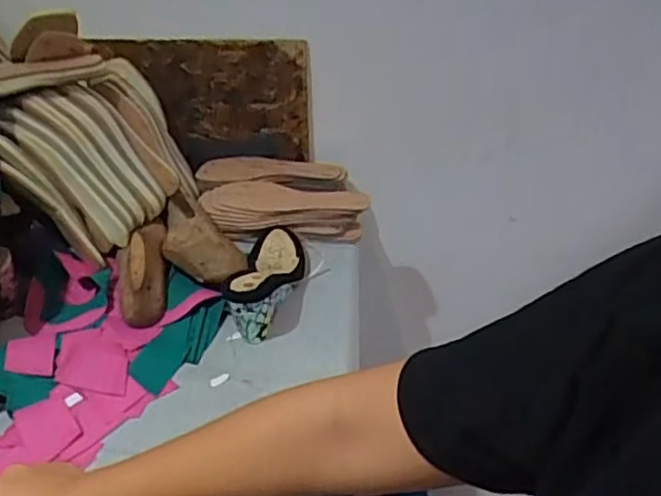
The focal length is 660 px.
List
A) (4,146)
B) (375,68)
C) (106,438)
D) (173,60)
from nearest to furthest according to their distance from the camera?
(375,68), (106,438), (4,146), (173,60)

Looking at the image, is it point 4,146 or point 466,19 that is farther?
point 4,146

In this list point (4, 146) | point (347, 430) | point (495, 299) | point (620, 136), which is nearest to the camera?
point (347, 430)

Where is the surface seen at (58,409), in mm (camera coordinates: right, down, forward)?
(-306, 181, 742)

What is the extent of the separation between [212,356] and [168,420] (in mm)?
92

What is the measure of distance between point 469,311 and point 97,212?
75.6 centimetres

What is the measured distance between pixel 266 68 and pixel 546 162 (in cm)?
46.9

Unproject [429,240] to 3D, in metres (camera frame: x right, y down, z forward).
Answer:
(0.173, -0.013, 1.159)

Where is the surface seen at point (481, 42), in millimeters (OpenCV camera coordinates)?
(163, -221, 713)

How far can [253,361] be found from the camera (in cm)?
82.2

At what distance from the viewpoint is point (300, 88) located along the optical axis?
3.326 ft

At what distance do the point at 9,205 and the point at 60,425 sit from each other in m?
0.319

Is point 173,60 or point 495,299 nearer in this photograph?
point 173,60

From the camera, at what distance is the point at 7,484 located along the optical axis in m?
0.488

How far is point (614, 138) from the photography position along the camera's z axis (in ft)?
3.552

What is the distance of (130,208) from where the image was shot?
0.946 metres

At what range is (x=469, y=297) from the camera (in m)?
1.303

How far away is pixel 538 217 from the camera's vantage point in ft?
3.849

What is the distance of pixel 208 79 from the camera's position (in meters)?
0.996

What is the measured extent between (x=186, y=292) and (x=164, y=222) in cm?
14.1

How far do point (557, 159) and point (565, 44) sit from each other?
0.788ft

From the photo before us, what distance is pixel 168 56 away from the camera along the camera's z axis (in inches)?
37.68

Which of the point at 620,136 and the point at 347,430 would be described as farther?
the point at 620,136
